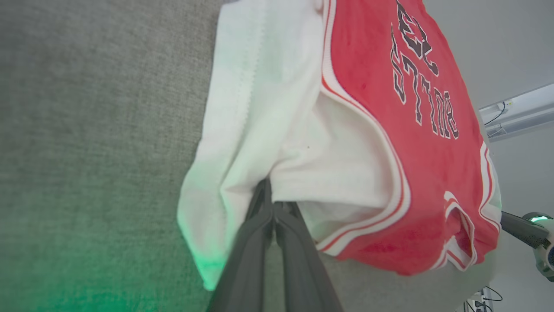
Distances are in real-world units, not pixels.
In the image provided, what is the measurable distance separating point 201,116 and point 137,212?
4.0 centimetres

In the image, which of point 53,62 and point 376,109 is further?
point 376,109

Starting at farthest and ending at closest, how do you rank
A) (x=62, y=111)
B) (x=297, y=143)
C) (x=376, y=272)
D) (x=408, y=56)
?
(x=408, y=56) → (x=376, y=272) → (x=297, y=143) → (x=62, y=111)

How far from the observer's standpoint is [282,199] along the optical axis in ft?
0.261

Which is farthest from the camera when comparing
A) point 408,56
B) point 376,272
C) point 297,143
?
point 408,56

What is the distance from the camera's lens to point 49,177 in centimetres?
6.0

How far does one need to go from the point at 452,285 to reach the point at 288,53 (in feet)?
0.886

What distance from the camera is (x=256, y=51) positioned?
9.2cm

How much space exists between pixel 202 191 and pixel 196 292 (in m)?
0.037

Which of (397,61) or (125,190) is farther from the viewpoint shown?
(397,61)

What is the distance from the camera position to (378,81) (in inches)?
6.01

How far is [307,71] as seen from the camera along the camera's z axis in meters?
0.095

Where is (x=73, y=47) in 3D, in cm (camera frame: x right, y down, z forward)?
(-6.6, -3.3, 6.6)

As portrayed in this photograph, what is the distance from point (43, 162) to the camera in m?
0.060

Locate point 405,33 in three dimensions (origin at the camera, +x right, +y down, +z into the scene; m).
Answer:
(0.133, -0.120, 0.213)

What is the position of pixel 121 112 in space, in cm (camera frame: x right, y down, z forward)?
(-5.2, -1.3, 7.1)

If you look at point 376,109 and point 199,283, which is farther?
point 376,109

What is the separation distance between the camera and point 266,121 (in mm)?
86

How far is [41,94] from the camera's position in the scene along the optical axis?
2.40 inches

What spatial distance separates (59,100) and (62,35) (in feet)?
0.072

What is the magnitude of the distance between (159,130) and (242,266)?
0.054 meters

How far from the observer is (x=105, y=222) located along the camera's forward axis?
0.066 metres

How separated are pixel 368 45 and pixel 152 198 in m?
0.162
